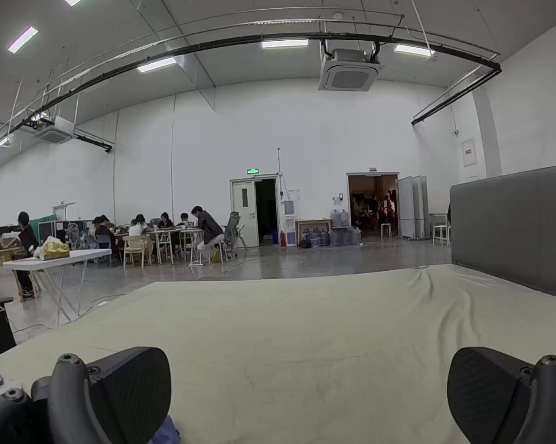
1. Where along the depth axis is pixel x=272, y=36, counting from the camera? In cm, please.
Roughly 323.6 centimeters.
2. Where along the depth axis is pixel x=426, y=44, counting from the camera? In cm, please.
Somewhere near 300.9 centimeters.
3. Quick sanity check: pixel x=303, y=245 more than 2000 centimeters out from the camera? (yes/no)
no
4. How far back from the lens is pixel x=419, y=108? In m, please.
Depth: 6.761 meters.
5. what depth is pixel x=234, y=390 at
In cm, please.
Approximately 45.1 centimeters.
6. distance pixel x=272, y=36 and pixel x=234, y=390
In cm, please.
Somewhere around 433.8 centimeters.
